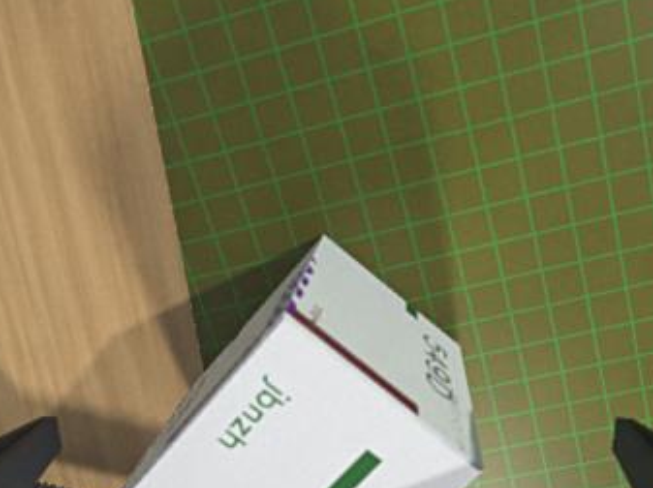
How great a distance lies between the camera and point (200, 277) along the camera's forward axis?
167 mm

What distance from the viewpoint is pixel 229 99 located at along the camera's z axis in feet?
0.494

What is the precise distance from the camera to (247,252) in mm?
162

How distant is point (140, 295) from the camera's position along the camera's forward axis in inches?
6.71

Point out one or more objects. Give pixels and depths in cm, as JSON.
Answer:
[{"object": "box", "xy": [303, 452], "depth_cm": 11.4}]

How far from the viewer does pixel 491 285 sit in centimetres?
15.5

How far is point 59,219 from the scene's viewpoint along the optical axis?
167 millimetres
